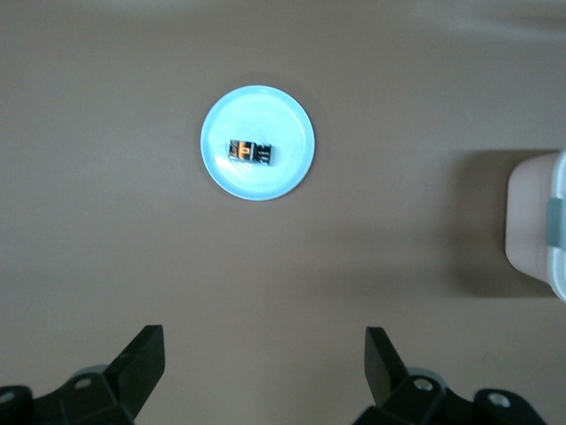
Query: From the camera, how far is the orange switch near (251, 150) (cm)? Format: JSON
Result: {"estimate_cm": 54.3}
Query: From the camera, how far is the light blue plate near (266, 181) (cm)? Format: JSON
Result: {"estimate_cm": 58.2}
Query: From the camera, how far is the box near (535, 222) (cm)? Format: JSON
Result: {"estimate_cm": 49.8}
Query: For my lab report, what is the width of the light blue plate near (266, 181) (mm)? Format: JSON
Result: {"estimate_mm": 190}
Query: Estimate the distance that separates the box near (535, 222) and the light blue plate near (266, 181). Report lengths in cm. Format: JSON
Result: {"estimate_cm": 41.3}
